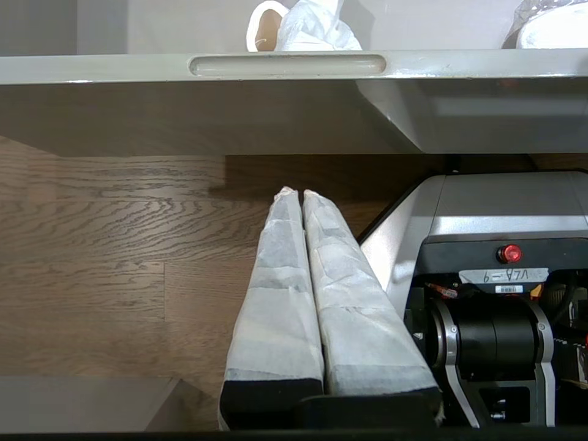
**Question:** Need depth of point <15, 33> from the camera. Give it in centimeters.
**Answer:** 33.0

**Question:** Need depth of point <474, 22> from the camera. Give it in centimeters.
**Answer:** 46.1

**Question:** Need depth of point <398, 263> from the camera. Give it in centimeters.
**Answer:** 59.1

